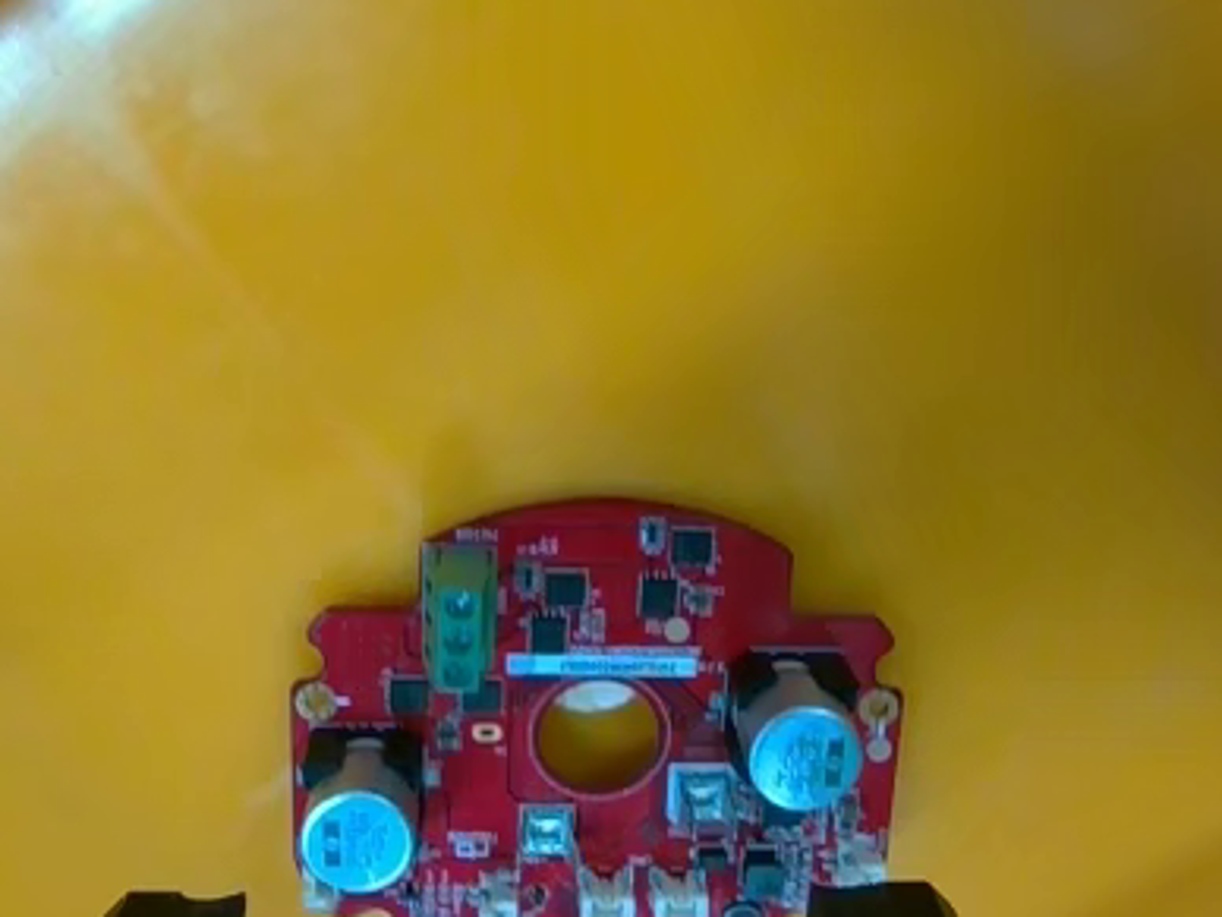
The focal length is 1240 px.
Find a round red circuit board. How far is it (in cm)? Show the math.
Location: (596, 764)
Opposite edges: (297, 768), (896, 768)
Size in pixels = 896 - 297 = 599 px
Real size ≈ 9.1 cm
Depth = focal length × real size / size in pixels = 1240 × 9.1 / 599 = 18.8 cm
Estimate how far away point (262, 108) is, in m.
0.157
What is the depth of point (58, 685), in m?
0.188
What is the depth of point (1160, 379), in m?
0.174
